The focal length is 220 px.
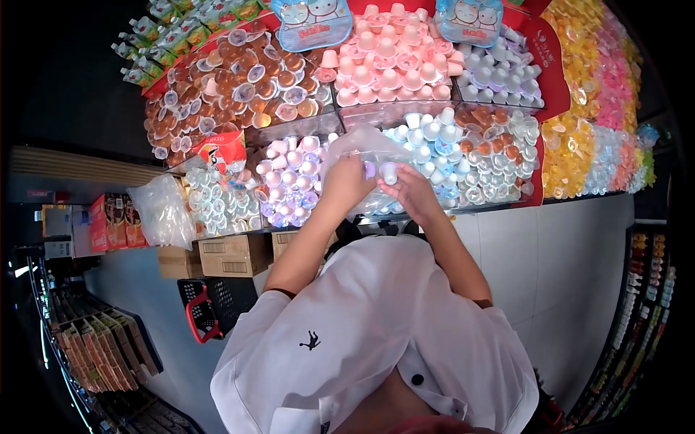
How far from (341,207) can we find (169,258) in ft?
4.10

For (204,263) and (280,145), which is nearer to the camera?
(280,145)

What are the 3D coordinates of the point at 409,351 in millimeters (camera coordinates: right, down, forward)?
(69, 147, 199)

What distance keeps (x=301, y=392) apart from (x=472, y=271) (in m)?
0.37

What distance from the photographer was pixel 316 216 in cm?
41.9

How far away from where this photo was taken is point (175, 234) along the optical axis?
613 millimetres

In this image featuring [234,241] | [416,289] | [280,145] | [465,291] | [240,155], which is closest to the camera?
[416,289]

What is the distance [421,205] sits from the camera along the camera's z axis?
0.41m

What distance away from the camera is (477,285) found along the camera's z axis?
1.224ft

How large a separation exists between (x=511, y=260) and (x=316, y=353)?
1.81 meters

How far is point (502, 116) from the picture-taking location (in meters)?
0.43

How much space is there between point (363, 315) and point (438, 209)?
25.1 cm

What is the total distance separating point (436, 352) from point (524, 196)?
69.2 centimetres

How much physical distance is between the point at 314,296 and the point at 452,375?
22.6 cm

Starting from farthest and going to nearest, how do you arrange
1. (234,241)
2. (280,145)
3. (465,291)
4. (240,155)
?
(234,241), (280,145), (240,155), (465,291)

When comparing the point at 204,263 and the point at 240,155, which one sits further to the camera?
the point at 204,263

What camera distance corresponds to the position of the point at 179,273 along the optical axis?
37.15 inches

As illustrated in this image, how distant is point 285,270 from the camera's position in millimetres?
412

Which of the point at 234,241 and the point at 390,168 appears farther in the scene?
the point at 234,241

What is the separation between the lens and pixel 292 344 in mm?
227

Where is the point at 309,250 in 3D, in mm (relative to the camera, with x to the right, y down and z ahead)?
(-66, 65, 409)

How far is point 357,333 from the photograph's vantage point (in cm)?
23.3

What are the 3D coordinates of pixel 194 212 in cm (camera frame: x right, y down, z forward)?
(-52.0, -0.8, 64.5)
